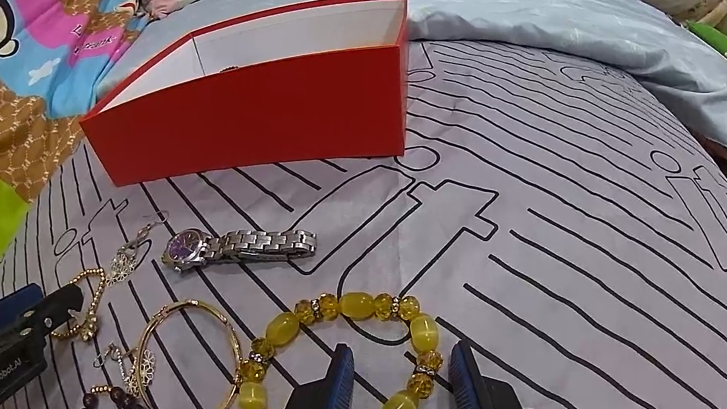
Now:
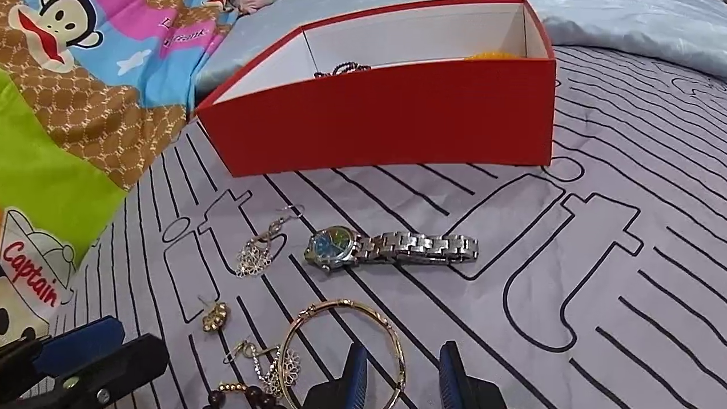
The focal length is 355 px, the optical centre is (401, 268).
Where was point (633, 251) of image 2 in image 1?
[484, 236]
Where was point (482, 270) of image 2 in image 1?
[319, 264]
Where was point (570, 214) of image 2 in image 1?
[416, 202]
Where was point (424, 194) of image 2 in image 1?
[273, 192]
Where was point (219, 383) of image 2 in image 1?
[91, 386]
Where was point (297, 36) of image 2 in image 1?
[187, 41]
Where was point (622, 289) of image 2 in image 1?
[468, 276]
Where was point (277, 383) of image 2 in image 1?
[135, 383]
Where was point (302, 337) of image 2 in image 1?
[157, 338]
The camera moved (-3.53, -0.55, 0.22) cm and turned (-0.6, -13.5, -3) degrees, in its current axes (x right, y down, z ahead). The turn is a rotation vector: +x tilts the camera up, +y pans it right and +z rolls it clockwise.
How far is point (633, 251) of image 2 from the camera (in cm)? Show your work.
Same point in image 1: (484, 236)
Lens distortion: too large to triangulate
Depth by eye ≈ 14.2 cm
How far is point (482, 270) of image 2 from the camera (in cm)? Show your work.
Same point in image 1: (319, 264)
Lens distortion: small
Without the rotation = (319, 264) rotated by (0.6, 13.5, 3) degrees = (404, 258)
Parallax in x = 404 - 482 = -78 px
Pixels from centre = 404 - 401 = 3 px
Depth = (focal length · move right - pixels from centre · move ahead) / parallax = (355 · (-3.53) - 3 · 0.22) / (-78) = (-1253.15 - 0.66) / (-78) = -1253.81 / (-78) = 16.1 cm
